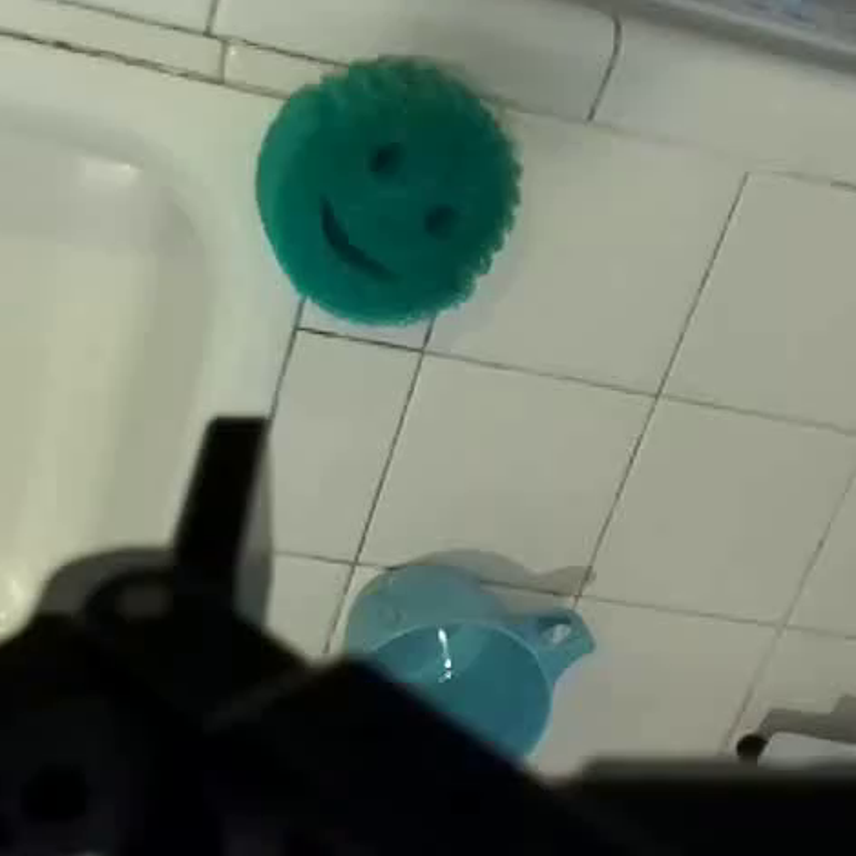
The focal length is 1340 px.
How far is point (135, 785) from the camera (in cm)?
11.6
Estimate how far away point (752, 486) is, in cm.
63.5
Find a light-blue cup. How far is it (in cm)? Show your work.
Position in the image: (479, 657)
Endpoints: (368, 584), (551, 690)
Size in pixels = sqrt((551 - 368)**2 + (690 - 584)**2) = 211 px
True size ~ 9.4 cm
Distance = focal length * true size / size in pixels = 1340 * 9.4 / 211 = 59.7 cm
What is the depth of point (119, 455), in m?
0.77
